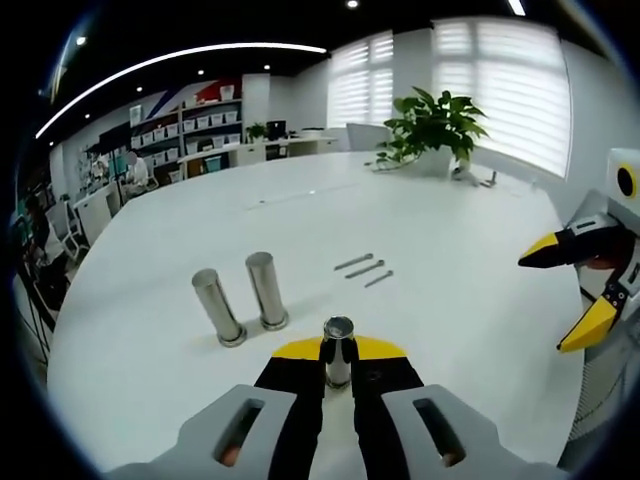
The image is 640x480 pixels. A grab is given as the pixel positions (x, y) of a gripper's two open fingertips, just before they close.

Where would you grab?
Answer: [[251, 304], [283, 281]]

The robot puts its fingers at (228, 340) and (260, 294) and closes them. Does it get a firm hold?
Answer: No

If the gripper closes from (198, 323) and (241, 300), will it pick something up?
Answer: Yes

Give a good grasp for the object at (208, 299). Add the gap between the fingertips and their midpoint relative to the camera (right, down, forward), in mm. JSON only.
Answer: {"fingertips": [[202, 330], [232, 287]], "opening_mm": 46, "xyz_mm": [-85, 46, 135]}

